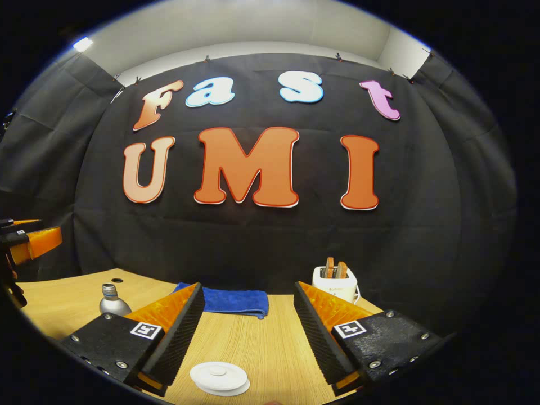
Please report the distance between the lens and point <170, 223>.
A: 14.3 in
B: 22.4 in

B

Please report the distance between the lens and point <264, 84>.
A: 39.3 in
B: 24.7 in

B

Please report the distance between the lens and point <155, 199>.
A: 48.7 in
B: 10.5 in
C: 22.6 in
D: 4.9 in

C

